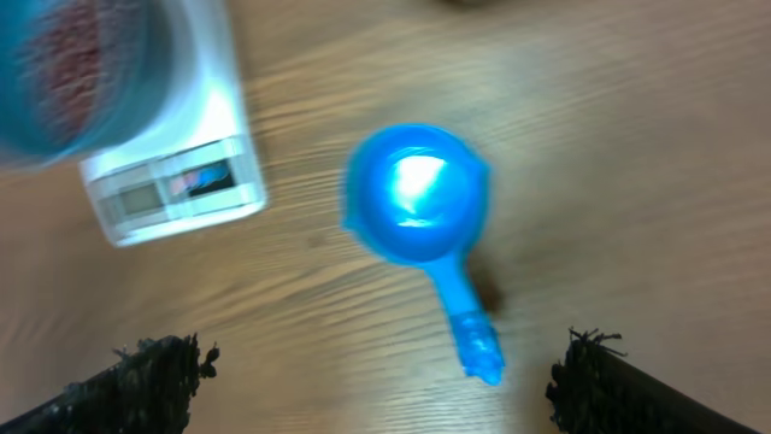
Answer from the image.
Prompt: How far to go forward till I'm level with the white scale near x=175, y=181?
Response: 0.229 m

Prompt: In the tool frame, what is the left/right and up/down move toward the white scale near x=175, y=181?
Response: left: 0.171 m; down: 0.036 m

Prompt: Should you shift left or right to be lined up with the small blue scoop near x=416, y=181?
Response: right

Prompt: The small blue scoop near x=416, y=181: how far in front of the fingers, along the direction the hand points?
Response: 0.190 m

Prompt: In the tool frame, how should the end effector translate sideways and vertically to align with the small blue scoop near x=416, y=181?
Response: right: 0.023 m; down: 0.022 m

